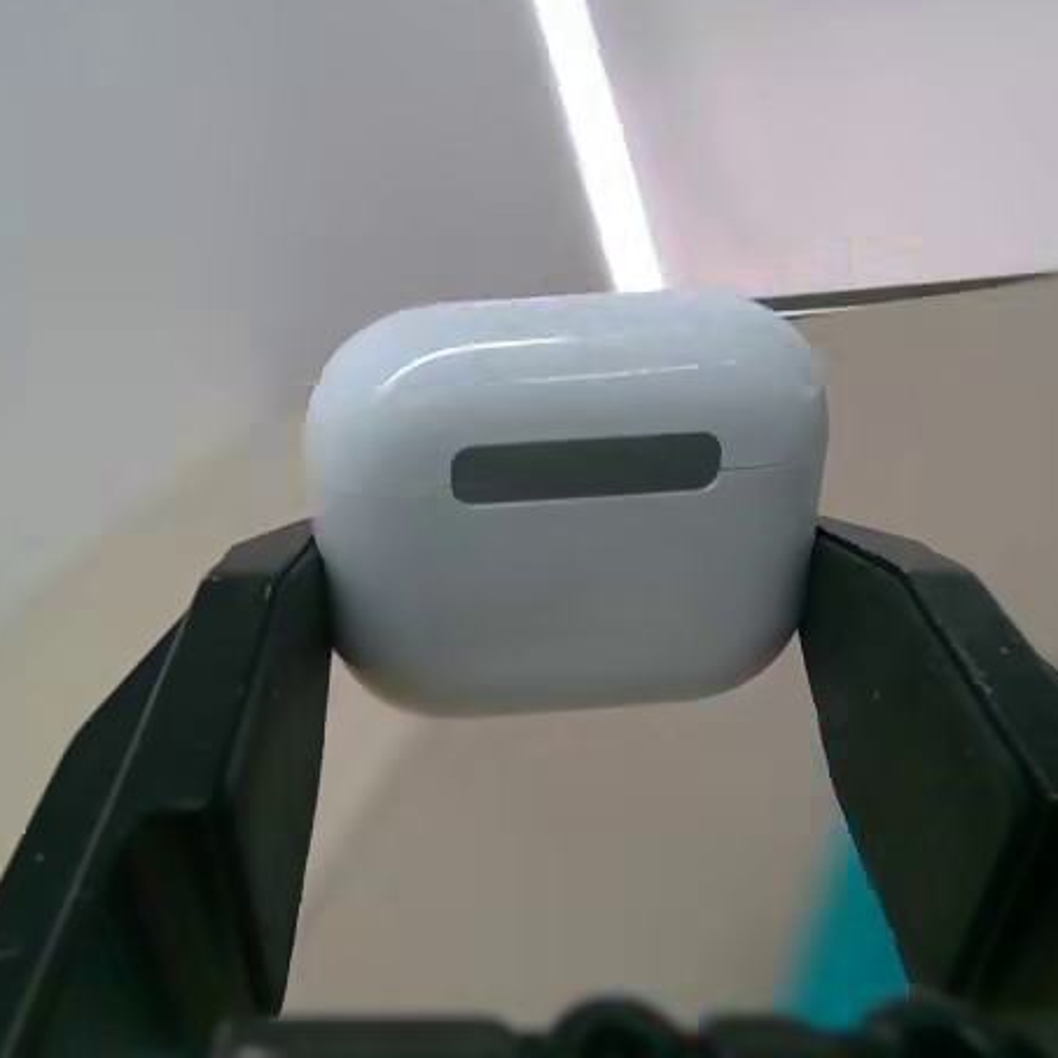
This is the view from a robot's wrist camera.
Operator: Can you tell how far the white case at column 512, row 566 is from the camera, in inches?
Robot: 3.4 inches
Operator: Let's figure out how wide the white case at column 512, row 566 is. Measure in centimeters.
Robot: 4.7 centimeters
